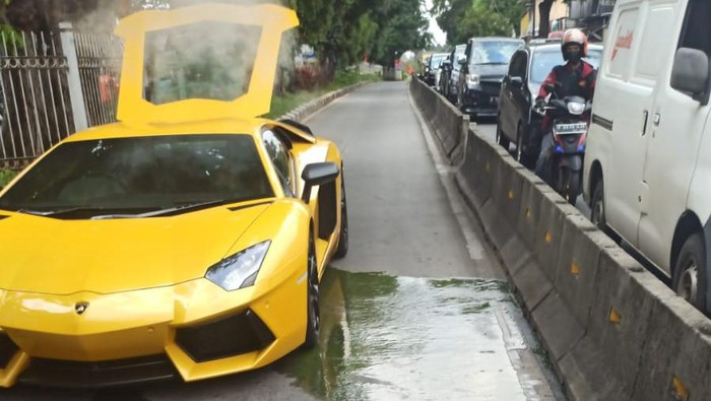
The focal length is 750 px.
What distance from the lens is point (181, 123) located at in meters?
5.13

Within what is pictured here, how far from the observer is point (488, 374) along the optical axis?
154 inches

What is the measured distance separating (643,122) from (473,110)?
41.6 feet

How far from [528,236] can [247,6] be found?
2.84 m

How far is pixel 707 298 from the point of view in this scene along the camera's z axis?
359 centimetres

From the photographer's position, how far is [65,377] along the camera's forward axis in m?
3.44

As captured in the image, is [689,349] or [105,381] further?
[105,381]

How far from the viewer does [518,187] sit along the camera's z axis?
20.0 ft

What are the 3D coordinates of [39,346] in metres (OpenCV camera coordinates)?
(-1.42, 0.66, 3.36)

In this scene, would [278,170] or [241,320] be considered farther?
[278,170]

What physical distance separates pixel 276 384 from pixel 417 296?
168cm

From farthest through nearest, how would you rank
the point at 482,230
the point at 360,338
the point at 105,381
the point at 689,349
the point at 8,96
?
the point at 8,96 > the point at 482,230 > the point at 360,338 > the point at 105,381 > the point at 689,349

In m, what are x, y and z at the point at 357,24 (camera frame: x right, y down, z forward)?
(0.08, -9.06, 38.53)

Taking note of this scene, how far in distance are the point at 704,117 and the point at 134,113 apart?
3722mm

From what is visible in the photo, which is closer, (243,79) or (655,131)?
(655,131)

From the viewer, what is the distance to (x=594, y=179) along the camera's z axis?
6.15 metres

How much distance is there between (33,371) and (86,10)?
328 inches

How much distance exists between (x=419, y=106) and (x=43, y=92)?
667 inches

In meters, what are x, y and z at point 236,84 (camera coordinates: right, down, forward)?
(-1.68, -1.63, 10.51)

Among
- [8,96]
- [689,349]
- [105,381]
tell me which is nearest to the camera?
[689,349]

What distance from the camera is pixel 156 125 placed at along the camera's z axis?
5078 mm

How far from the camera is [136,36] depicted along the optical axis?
5.55 meters

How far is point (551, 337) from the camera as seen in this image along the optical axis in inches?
163
